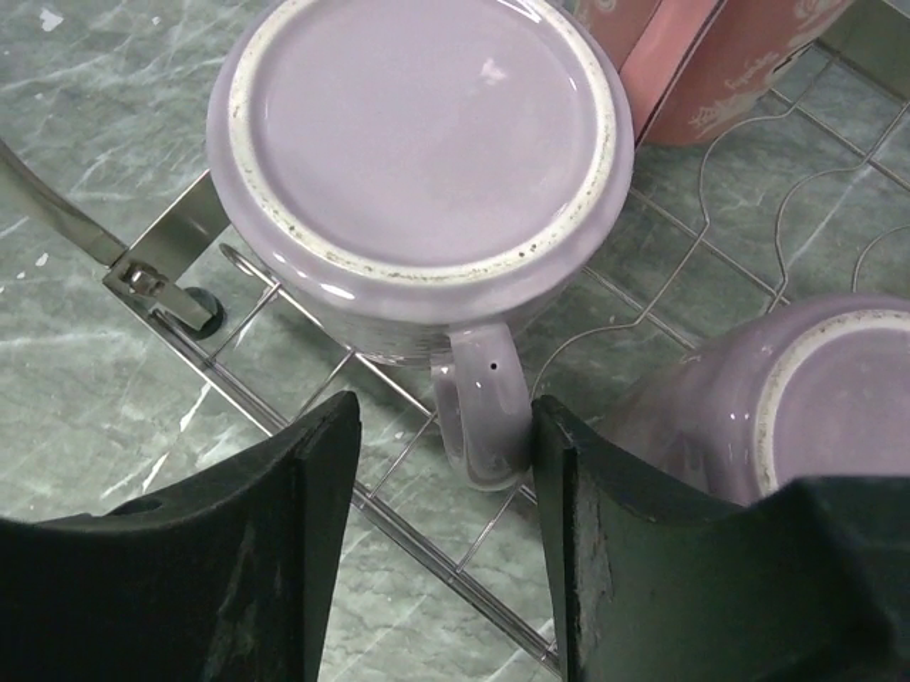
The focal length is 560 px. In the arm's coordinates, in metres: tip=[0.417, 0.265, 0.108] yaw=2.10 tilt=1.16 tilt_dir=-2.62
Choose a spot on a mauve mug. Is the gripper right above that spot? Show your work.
Mauve mug: pixel (411, 142)
Spot straight below the gripper: (454, 400)
Gap right in the image: about -0.011 m
Gap up in the image: about 0.053 m
Image right, in the arm's axes = (cos(yaw), sin(yaw)) = (cos(2.10), sin(2.10)) = (-0.505, 0.863)
Image up, in the arm's axes = (-sin(yaw), cos(yaw)) = (-0.863, -0.505)
Move = gap right * image right + gap up * image up = -0.011 * (-0.505, 0.863) + 0.053 * (-0.863, -0.505) = (-0.040, -0.036) m
New position = tip + move = (0.417, 0.265) + (-0.040, -0.036) = (0.377, 0.229) m
Distance to move = sqrt((-0.040)^2 + (-0.036)^2) = 0.054 m
Lined up (within 0.02 m)? 0.054 >= 0.02, so no
